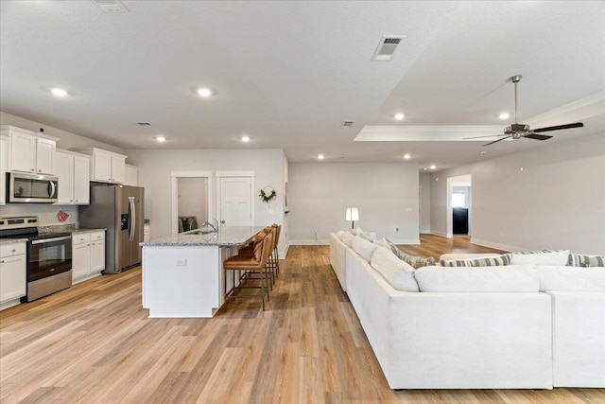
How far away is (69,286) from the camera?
439cm

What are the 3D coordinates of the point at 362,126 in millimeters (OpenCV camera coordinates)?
(983, -1238, 4680)

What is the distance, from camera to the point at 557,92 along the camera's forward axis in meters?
3.93

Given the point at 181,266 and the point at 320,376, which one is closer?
the point at 320,376

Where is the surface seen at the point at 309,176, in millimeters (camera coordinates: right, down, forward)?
(225, -809, 9062)

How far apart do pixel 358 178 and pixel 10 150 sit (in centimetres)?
776

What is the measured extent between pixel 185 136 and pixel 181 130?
47 cm

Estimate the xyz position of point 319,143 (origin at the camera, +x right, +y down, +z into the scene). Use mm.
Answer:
(367, -1229, 5996)

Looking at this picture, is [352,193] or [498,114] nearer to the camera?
[498,114]

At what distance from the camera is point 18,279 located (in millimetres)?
3639

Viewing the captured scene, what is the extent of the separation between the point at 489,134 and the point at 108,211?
296 inches

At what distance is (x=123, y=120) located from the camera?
439 cm

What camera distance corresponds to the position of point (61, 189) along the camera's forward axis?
15.0 ft

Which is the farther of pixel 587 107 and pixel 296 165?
pixel 296 165

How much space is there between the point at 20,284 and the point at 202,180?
5.94 meters

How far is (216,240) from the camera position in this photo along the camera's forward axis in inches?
135

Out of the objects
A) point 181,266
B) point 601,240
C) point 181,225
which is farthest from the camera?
point 181,225

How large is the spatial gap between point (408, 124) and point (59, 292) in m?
6.51

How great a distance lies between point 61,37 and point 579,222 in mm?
8245

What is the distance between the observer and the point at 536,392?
1.99 meters

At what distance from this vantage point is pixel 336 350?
2559 mm

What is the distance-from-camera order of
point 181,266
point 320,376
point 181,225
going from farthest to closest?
point 181,225 > point 181,266 > point 320,376

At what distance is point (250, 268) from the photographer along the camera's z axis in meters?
3.51
